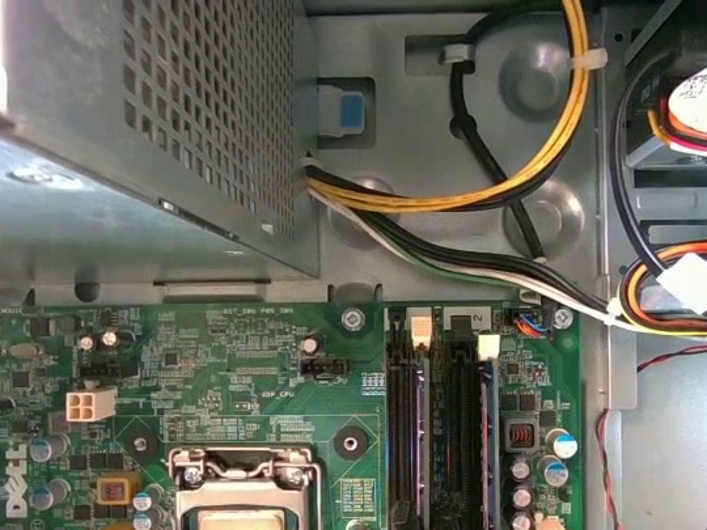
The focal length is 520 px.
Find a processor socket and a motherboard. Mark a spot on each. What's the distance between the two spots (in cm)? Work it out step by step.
Processor socket: at (246, 507), depth ≈ 17.9 cm
Motherboard: at (172, 452), depth ≈ 17.9 cm
Gap in the image plane ≈ 3.2 cm
Depth gap = 17.9 − 17.9 = 0.0 cm
Distance = √(gap in the image plane² + depth gap²) = √(3.2² + 0.0²) = 3.2 cm
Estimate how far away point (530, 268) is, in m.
0.18
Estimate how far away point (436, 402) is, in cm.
17.2
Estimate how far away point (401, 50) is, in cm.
19.2
